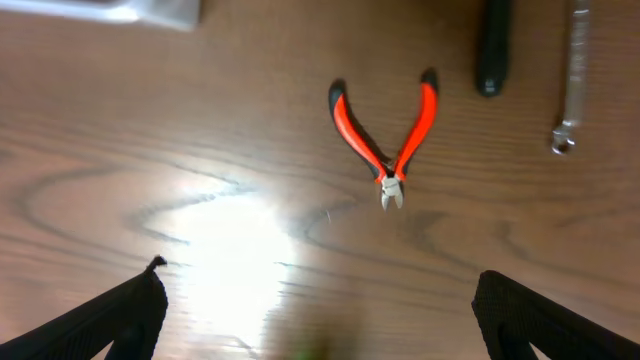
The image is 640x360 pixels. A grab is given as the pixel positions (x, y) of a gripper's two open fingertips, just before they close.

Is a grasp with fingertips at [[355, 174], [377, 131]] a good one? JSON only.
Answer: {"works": true}

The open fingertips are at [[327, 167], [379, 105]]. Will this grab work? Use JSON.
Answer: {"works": true}

